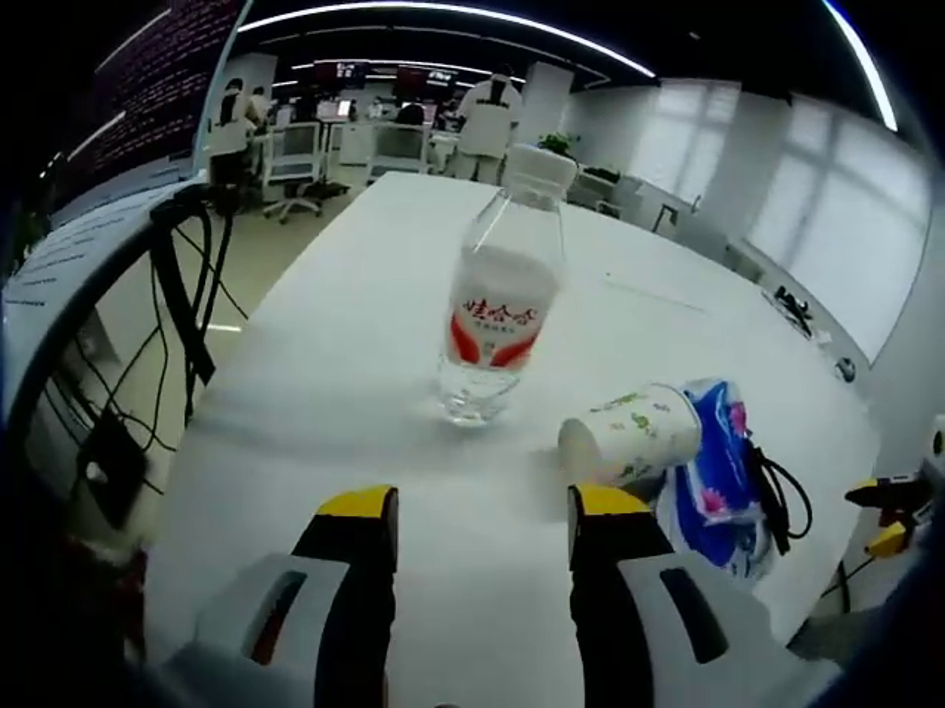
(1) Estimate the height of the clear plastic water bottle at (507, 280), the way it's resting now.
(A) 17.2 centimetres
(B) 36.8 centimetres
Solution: A
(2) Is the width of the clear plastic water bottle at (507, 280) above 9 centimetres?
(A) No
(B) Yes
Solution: A
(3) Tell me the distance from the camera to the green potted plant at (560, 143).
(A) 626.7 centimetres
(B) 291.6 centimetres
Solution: B
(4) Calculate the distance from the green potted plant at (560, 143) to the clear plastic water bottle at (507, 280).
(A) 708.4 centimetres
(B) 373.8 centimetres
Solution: B
